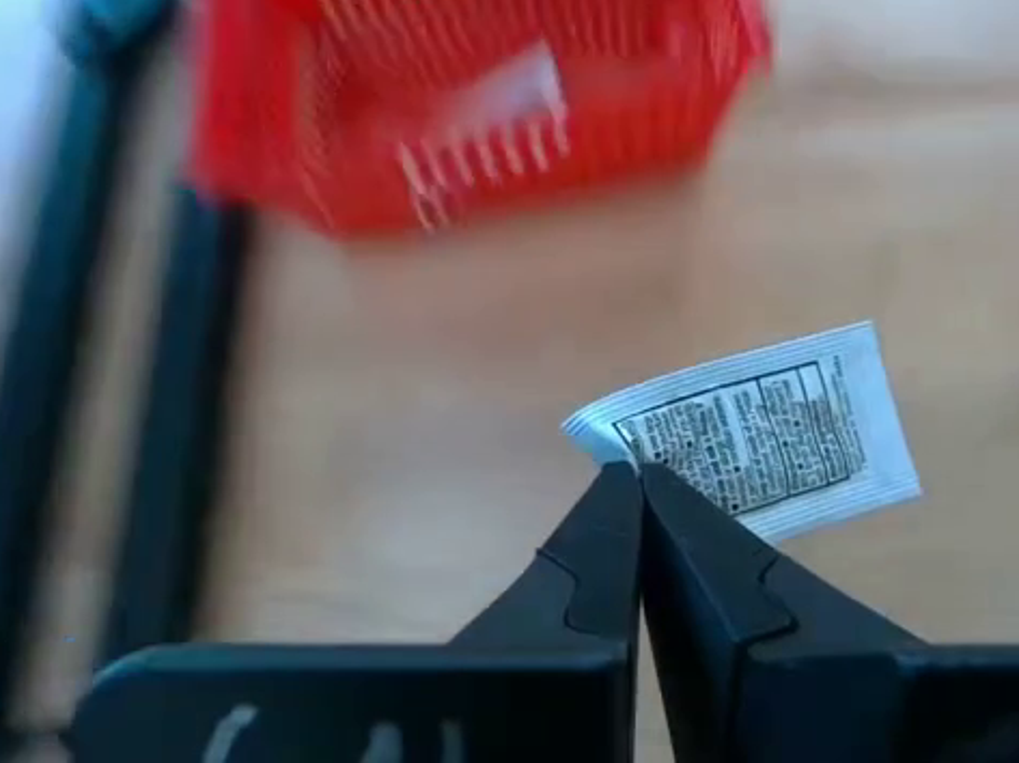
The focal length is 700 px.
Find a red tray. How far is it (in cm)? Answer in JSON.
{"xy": [470, 85], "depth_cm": 24.3}
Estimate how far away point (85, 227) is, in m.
0.246
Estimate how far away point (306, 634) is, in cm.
19.1
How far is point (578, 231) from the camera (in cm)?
21.8
